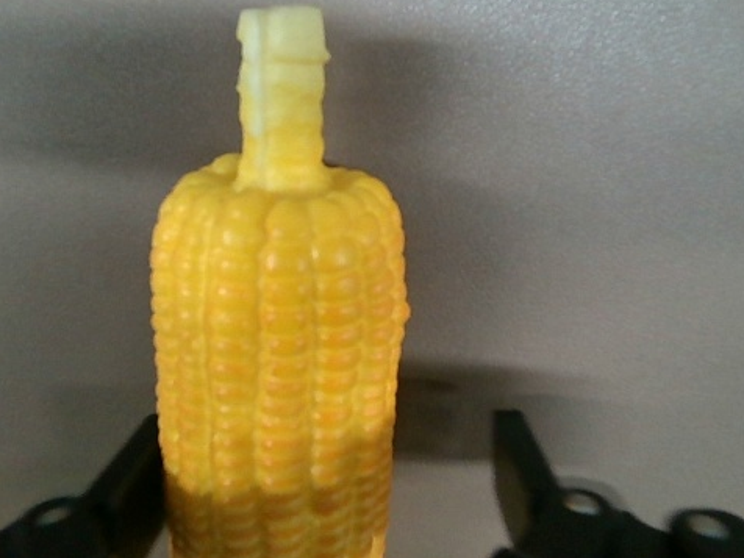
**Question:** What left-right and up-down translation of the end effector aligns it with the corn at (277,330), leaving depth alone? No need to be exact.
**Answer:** 0.01 m to the left, 0.05 m up

